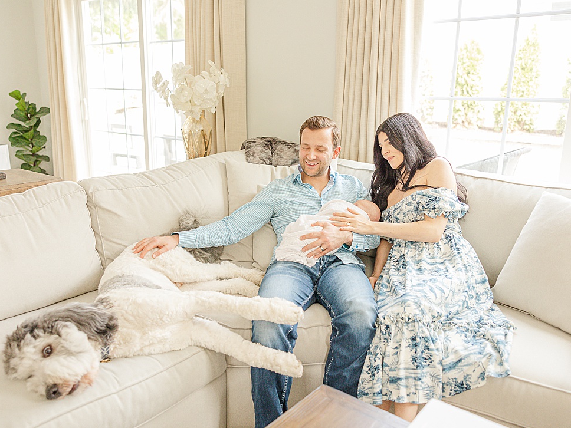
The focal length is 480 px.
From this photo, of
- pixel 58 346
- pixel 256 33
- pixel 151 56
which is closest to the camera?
pixel 58 346

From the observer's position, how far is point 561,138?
97.6 inches

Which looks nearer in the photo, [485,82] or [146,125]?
[485,82]

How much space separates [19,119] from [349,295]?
4174mm

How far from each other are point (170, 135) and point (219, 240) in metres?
2.34

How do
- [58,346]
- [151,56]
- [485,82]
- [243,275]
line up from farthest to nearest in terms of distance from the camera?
[151,56], [485,82], [243,275], [58,346]

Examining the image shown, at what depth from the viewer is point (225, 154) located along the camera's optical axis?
2727 millimetres

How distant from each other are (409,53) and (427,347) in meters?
1.66

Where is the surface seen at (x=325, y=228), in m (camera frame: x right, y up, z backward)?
(0.16, -0.06, -1.92)

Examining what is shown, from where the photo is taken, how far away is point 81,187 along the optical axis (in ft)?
6.73

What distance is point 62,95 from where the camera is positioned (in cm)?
466

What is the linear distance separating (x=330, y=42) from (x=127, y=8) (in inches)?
89.1

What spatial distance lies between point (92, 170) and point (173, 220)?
316 cm

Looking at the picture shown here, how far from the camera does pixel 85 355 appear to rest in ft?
4.36

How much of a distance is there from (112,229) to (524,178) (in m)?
1.97

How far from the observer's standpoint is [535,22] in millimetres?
2432

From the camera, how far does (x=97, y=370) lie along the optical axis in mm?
1359

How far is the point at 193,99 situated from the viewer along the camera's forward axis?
296 cm

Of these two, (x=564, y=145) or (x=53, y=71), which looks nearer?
(x=564, y=145)

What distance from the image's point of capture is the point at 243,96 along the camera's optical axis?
3374mm

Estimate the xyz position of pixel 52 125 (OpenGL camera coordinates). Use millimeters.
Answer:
(-2397, 906, -4858)

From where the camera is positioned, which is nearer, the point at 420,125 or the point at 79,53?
the point at 420,125

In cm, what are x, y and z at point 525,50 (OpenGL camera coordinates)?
(125, 85, -248)
